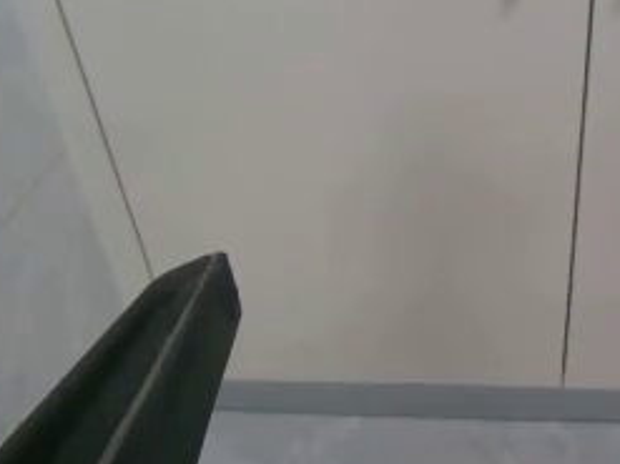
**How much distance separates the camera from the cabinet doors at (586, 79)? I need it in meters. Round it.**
About 0.63 meters.

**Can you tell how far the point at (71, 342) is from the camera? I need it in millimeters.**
About 781 millimeters.

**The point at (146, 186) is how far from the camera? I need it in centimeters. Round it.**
About 79 centimeters.

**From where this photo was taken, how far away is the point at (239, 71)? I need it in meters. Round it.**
About 0.70 meters.

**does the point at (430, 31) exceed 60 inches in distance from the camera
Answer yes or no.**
No.

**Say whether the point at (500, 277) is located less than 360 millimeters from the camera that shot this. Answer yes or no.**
No.

